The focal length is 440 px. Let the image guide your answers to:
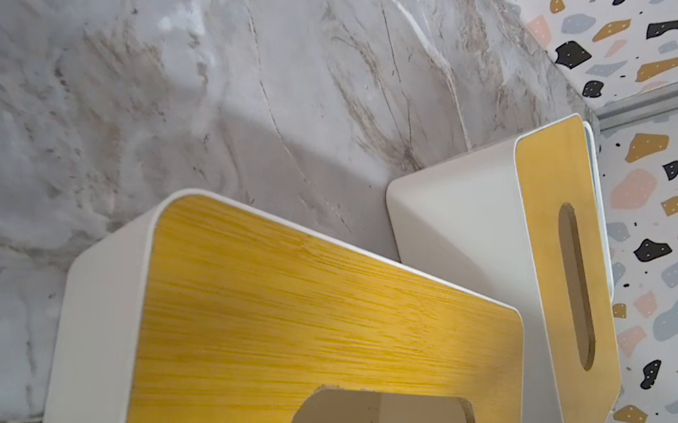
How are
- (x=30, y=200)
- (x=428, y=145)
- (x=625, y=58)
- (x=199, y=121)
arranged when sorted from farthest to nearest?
1. (x=625, y=58)
2. (x=428, y=145)
3. (x=199, y=121)
4. (x=30, y=200)

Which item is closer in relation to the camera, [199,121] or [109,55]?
[109,55]

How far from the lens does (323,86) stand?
29.7 cm

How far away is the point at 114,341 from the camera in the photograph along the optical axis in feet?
0.35

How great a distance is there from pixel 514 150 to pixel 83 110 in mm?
213

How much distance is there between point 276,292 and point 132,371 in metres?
0.04

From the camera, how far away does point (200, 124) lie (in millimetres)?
228

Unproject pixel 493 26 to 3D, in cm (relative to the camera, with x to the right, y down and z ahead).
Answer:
(15.2, -16.6, 48.8)

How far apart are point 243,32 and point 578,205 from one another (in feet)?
0.79

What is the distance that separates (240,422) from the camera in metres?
0.11

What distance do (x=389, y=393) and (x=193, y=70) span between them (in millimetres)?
174

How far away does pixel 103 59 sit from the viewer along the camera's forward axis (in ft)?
0.66

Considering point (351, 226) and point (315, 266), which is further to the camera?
point (351, 226)

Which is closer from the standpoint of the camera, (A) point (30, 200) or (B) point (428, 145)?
(A) point (30, 200)

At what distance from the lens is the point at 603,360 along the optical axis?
0.32m

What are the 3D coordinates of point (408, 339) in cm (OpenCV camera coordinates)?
(2.6, 4.6, 16.4)

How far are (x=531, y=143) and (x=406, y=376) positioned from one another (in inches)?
6.58

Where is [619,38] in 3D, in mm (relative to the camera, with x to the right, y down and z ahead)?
(335, -186, 592)

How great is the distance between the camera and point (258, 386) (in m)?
0.12

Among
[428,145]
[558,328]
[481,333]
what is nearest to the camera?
[481,333]

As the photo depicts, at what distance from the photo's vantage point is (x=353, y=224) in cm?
29.8

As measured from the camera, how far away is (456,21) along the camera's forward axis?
0.43 metres

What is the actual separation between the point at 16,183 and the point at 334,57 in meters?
0.20
